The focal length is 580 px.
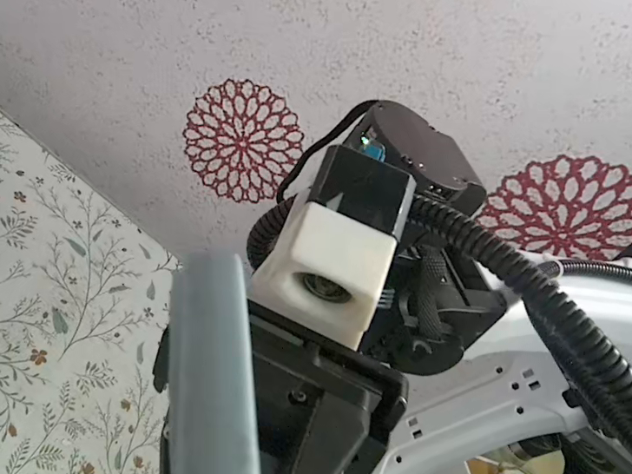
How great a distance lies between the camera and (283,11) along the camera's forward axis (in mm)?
705

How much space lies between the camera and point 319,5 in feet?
2.286

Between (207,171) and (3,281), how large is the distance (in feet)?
1.064

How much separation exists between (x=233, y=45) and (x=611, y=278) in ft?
1.594

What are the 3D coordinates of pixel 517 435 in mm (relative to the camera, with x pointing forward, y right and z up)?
(537, 160, -152)

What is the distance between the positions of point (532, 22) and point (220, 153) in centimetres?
40.7

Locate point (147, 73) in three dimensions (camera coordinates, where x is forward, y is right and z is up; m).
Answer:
(0.761, -0.236, 0.211)

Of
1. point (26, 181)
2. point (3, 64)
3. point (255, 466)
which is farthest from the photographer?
point (3, 64)

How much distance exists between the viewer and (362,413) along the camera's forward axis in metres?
0.233

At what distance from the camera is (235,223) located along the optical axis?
85.9cm

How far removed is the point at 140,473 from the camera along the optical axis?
0.576 metres

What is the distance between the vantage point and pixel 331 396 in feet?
0.757

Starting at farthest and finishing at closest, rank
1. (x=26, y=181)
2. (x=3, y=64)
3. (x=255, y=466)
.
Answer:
(x=3, y=64), (x=26, y=181), (x=255, y=466)

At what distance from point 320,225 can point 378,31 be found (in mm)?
576

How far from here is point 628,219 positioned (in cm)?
78.8

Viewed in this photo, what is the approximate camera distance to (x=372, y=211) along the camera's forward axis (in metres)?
0.188

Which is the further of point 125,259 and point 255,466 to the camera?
point 125,259

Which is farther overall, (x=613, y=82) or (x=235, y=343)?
(x=613, y=82)

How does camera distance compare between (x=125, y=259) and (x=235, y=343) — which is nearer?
(x=235, y=343)

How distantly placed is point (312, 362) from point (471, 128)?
572 millimetres

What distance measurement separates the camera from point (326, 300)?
7.59 inches

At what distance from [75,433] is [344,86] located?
19.16 inches

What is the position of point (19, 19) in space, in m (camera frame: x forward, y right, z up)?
(0.741, -0.417, 0.286)
